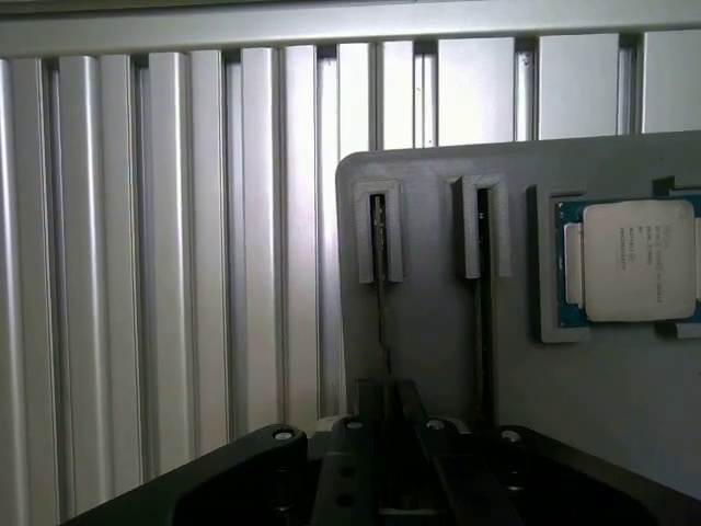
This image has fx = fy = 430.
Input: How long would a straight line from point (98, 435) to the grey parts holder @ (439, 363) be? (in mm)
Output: 156 mm
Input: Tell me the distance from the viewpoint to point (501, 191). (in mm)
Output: 143 mm
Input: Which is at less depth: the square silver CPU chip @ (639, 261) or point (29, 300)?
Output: the square silver CPU chip @ (639, 261)
